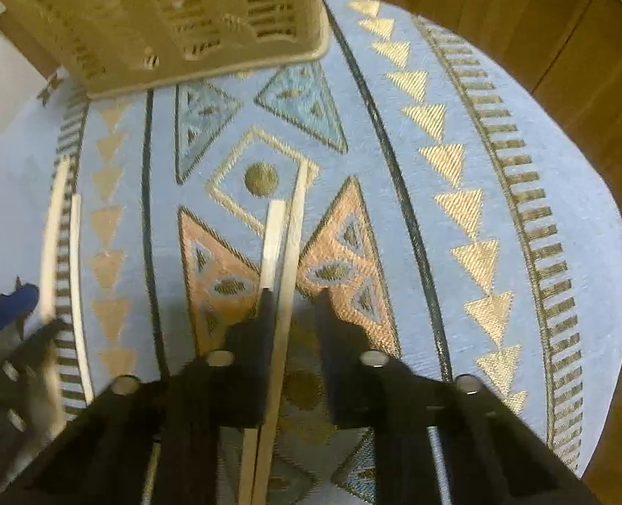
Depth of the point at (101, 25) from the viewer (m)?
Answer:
Approx. 0.107 m.
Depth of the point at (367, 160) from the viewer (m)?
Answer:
Approx. 0.149 m.
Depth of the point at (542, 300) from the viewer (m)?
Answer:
Approx. 0.130 m.
